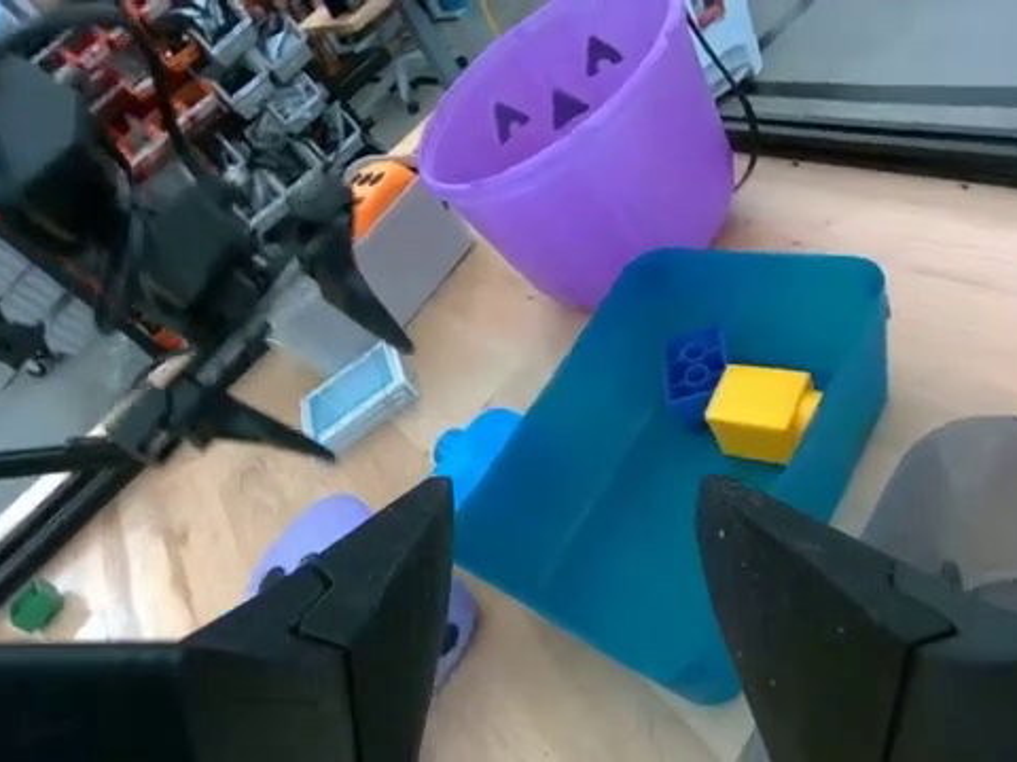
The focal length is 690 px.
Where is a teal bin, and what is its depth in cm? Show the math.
Pixel: (577, 538)
Edge pixels: (579, 636), (783, 255)
Size in pixels = √((783 - 579)² + (636 - 255)²) = 432 px
Physical size ≈ 19.3 cm
Distance from the camera = focal length · physical size / size in pixels = 690 · 19.3 / 432 = 30.8 cm
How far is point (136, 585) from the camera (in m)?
0.530
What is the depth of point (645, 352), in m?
0.362
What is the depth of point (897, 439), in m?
0.288
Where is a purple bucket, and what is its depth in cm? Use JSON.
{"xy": [573, 149], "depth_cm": 32.7}
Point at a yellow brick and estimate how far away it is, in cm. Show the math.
Pixel: (755, 398)
Edge pixels: (752, 458), (762, 367)
Size in pixels = √((762 - 752)² + (458 - 367)²) = 92 px
Physical size ≈ 4.1 cm
Distance from the camera = focal length · physical size / size in pixels = 690 · 4.1 / 92 = 30.7 cm
